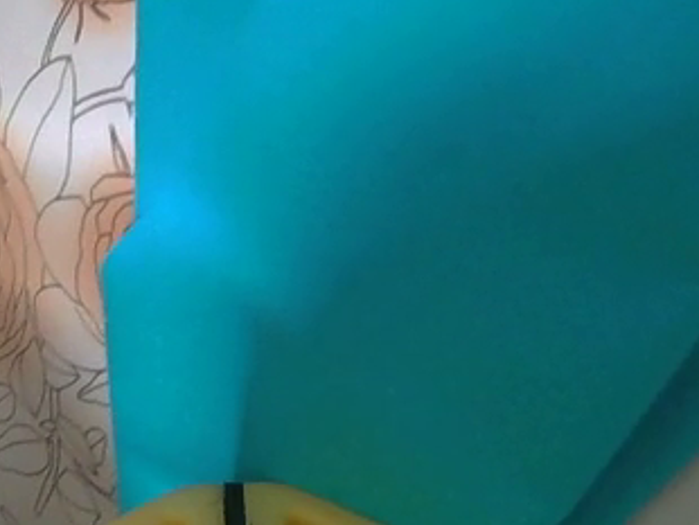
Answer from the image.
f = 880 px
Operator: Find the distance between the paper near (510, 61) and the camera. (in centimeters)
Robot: around 6.3cm
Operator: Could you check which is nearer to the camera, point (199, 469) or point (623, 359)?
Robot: point (623, 359)
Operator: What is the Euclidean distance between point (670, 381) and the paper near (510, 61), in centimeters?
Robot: around 2.6cm
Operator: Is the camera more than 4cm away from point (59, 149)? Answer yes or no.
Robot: yes
